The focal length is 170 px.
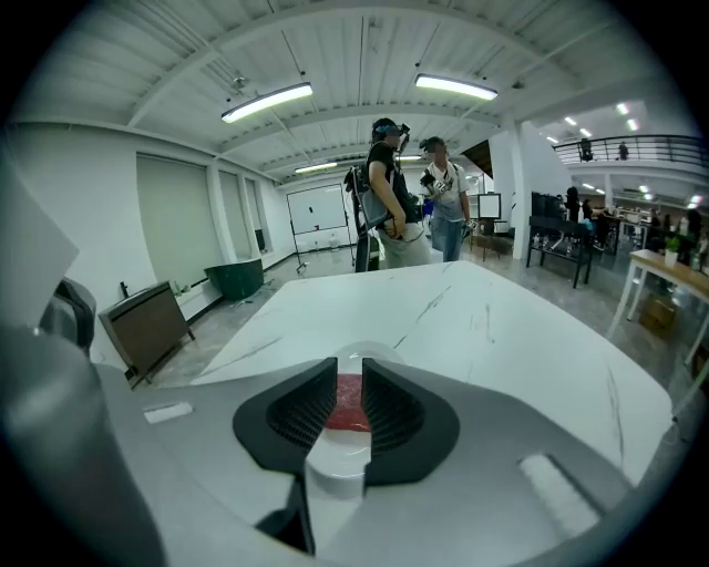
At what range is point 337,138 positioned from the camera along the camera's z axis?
10.913 ft

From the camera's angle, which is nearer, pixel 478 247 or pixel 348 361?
pixel 348 361

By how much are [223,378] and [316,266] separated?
399.2cm

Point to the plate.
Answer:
(336, 464)

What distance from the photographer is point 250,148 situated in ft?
9.316

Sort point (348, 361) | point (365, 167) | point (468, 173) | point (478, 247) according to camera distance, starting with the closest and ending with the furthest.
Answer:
point (348, 361) → point (365, 167) → point (478, 247) → point (468, 173)

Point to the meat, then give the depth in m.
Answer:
[348,404], 0.163 m

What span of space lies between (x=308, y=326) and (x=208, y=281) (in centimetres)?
339.5

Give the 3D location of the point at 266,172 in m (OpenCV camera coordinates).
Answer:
(-2.499, -3.127, 4.099)

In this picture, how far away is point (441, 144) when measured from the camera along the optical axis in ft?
3.798

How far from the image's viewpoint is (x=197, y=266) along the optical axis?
8.123ft

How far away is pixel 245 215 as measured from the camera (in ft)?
12.643

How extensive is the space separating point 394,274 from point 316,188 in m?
3.588

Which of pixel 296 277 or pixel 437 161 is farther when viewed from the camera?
pixel 296 277

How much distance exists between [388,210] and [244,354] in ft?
3.100

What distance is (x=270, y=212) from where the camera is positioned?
16.310 feet

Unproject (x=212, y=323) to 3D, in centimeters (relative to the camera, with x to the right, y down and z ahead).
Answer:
(-205.7, 66.2, 200.1)

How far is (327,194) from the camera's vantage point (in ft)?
11.272

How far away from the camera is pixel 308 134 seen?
2.884 meters
